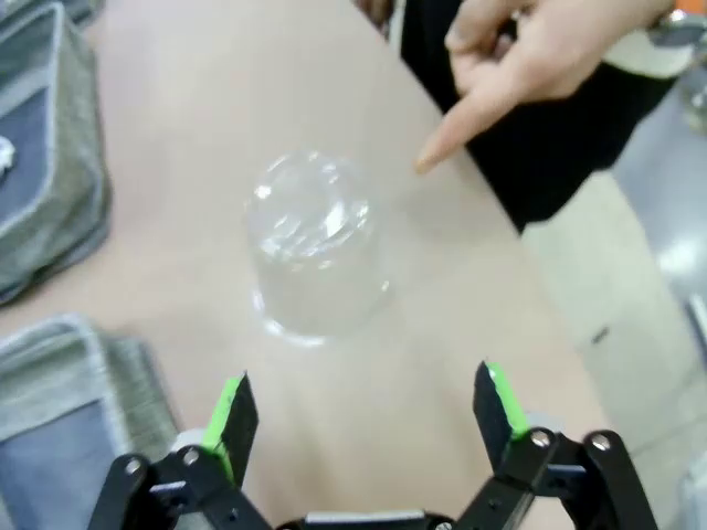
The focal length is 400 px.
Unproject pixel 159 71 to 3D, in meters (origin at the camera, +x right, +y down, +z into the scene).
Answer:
(-0.193, -0.205, 0.337)

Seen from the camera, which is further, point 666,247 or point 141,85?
point 666,247

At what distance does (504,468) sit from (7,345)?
10.22 inches

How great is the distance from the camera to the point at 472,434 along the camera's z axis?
0.773ft

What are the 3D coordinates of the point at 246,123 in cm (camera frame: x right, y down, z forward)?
(-8.7, -12.7, 31.2)

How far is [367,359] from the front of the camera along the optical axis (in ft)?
0.825

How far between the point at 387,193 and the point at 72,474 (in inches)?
12.13

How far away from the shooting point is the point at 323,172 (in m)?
0.168

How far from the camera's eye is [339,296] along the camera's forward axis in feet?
0.867

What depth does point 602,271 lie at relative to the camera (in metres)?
1.264

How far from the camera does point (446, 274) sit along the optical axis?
0.888 feet

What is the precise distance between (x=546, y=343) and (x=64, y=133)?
381 millimetres

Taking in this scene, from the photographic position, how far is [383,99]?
321 mm

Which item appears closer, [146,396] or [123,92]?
[146,396]

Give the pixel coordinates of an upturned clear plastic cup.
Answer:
[315, 245]

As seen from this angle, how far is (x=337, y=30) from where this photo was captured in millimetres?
352

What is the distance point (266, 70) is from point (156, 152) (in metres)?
0.125

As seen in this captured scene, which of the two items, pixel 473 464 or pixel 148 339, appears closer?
pixel 473 464
